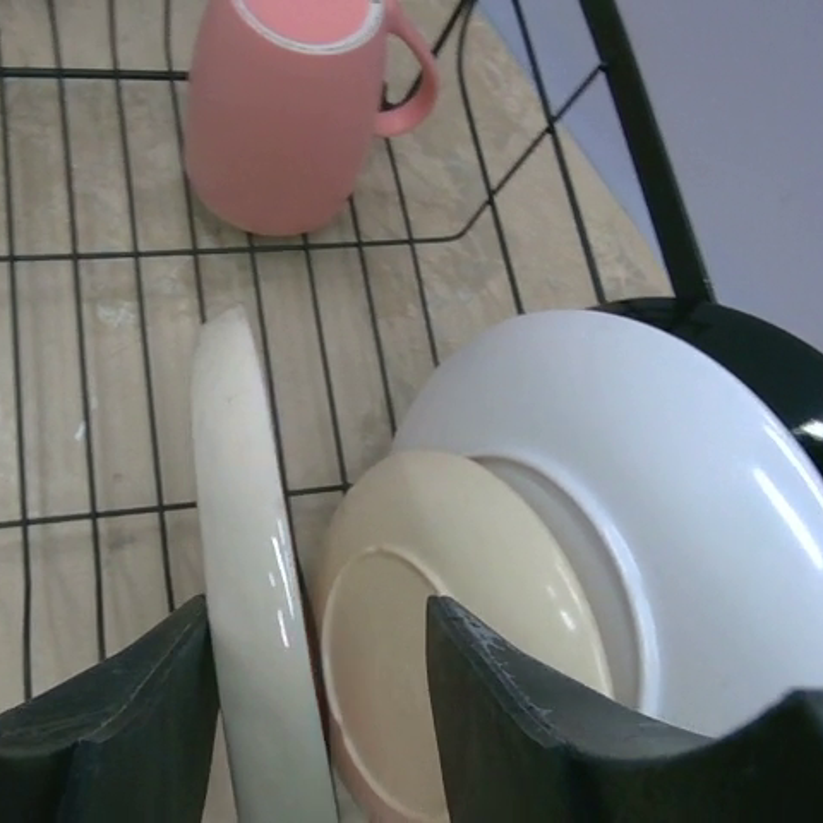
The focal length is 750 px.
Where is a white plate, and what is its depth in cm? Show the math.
Location: (669, 480)
Endpoints: (589, 592), (779, 422)
Size in pixels = √((779 − 589)² + (592 − 422)²) = 255 px
Real size ≈ 6.2 cm
Distance = focal length × real size / size in pixels = 750 × 6.2 / 255 = 18.2 cm
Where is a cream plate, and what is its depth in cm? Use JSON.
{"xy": [438, 532], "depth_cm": 22.0}
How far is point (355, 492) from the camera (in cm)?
25.6
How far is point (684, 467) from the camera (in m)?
0.18
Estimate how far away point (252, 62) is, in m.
0.26
